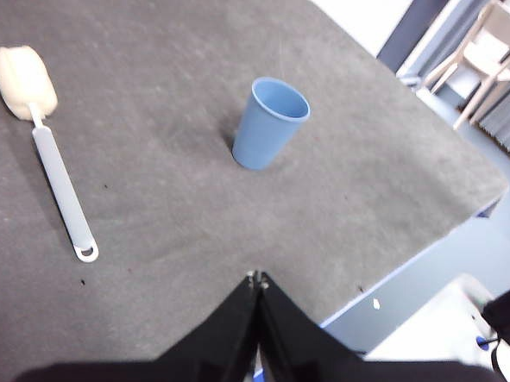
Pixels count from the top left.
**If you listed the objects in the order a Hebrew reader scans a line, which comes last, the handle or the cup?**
The handle

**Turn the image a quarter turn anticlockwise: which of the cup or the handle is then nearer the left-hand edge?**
The cup

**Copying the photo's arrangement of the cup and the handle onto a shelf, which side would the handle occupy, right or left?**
Left

